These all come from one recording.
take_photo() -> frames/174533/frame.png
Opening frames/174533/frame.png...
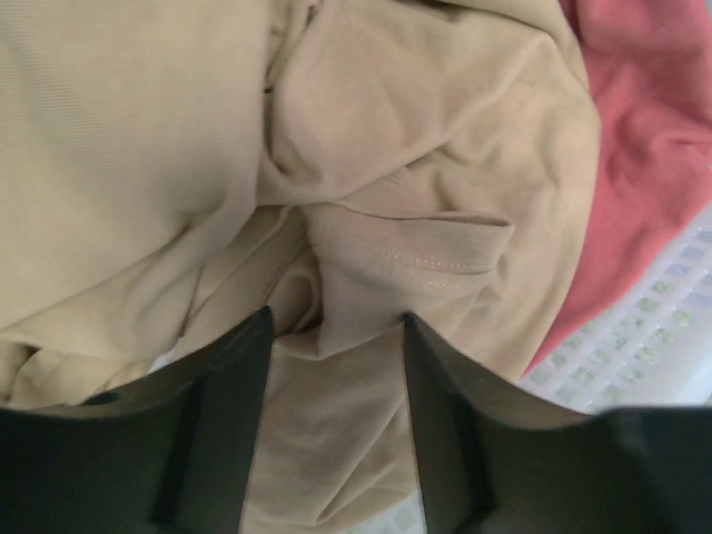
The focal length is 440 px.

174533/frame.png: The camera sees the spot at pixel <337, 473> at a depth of 16.1 cm.
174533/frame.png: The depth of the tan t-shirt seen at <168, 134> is 11.8 cm.
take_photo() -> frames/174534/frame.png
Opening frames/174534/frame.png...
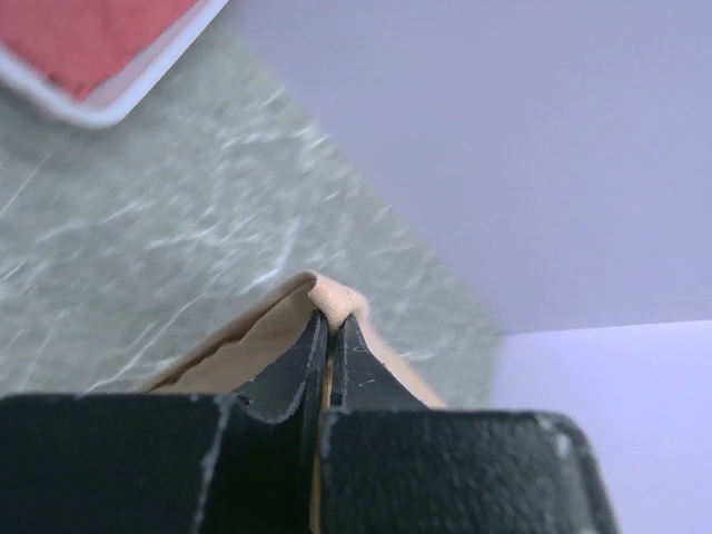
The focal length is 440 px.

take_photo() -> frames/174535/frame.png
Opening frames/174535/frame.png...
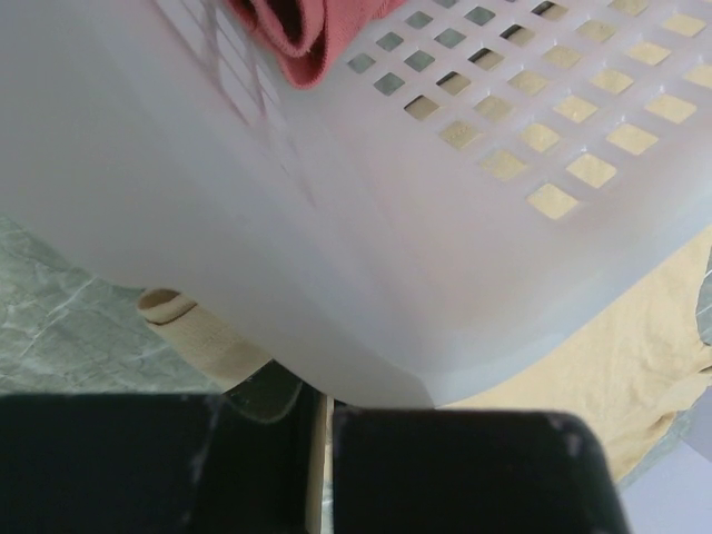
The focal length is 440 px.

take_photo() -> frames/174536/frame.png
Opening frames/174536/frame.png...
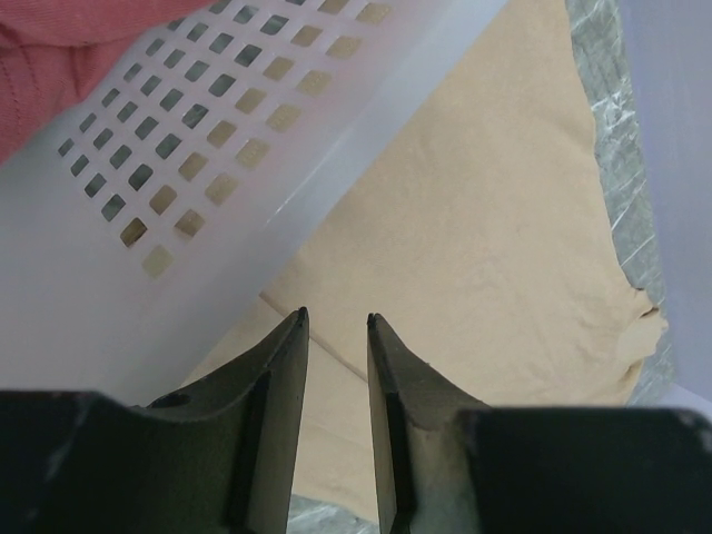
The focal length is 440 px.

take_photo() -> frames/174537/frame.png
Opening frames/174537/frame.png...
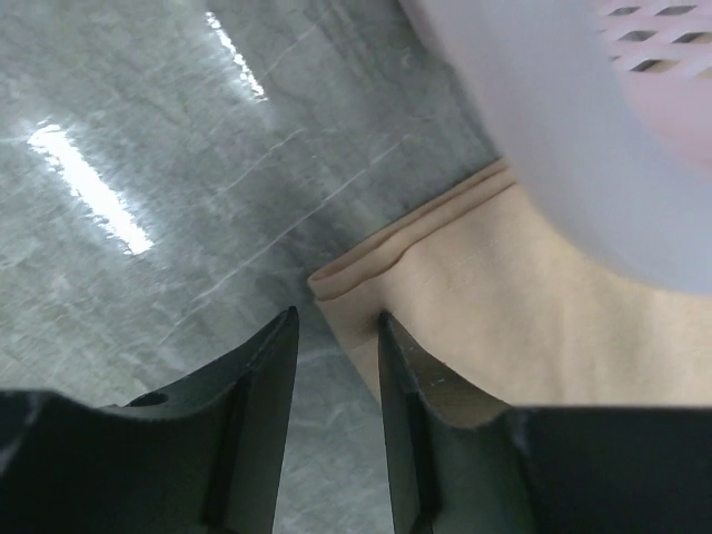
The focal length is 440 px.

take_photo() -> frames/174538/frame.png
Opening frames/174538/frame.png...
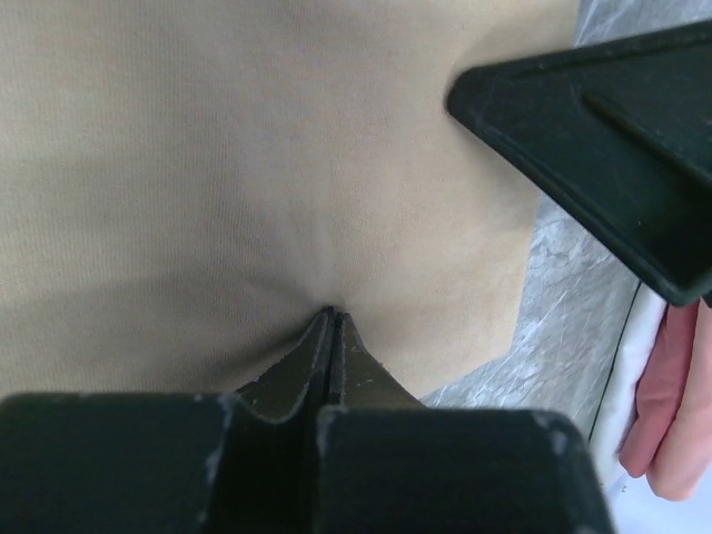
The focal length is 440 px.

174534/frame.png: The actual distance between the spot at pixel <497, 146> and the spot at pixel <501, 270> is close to 31.8 cm.
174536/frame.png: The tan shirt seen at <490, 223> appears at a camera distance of 29.6 cm.
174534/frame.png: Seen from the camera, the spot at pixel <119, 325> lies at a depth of 44.1 cm.
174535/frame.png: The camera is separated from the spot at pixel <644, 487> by 79.3 cm.
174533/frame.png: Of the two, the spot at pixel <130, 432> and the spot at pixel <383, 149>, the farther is the spot at pixel <383, 149>.
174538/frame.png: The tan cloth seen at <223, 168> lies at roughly 11.6 cm from the camera.
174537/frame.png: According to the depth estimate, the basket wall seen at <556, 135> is 4.2 cm from the camera.
